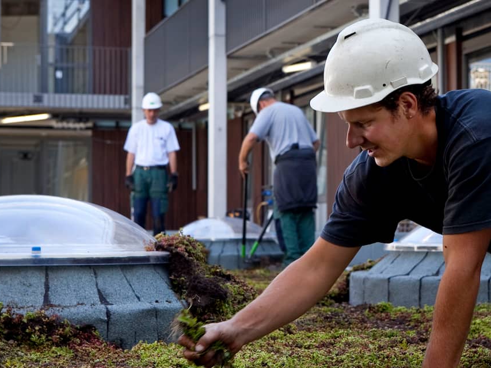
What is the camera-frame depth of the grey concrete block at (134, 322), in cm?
403.9
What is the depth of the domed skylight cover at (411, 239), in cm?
645.3
